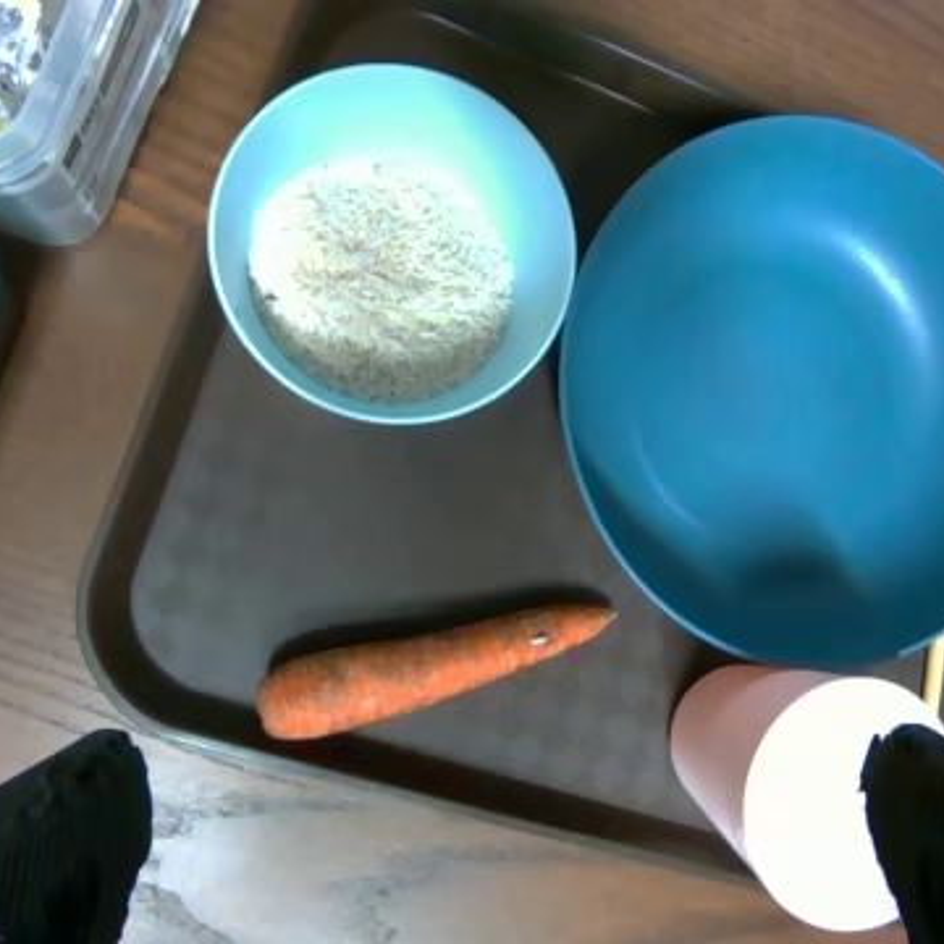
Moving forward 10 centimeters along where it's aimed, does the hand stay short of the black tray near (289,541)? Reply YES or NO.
YES
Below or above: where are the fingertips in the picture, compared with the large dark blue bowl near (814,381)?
In the picture, the fingertips are below the large dark blue bowl near (814,381).
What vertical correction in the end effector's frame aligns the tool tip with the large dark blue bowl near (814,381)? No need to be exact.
The gripper's vertical error to the large dark blue bowl near (814,381), expressed in its own frame, is 5 centimeters down.
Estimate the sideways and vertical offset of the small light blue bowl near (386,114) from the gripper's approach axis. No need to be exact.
Shift 4 centimeters to the left and 5 centimeters up.
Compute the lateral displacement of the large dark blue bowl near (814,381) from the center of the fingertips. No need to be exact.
Something like 13 centimeters to the right.
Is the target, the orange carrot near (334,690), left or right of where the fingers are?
The answer is left.
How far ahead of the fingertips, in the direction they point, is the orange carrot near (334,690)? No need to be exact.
It's 15 centimeters.
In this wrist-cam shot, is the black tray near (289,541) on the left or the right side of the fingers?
left
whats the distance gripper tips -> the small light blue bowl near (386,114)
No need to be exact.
My estimate: 26 centimeters.
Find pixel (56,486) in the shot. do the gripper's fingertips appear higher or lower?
The gripper's fingertips are lower in the shot.
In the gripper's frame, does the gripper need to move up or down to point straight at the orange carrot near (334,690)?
In the gripper's frame, the vertical direction toward the orange carrot near (334,690) is down.
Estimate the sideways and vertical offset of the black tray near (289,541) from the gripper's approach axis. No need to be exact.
The in-plane displacement from the gripper axis to the black tray near (289,541) amounts to 8 centimeters to the left and 9 centimeters down.
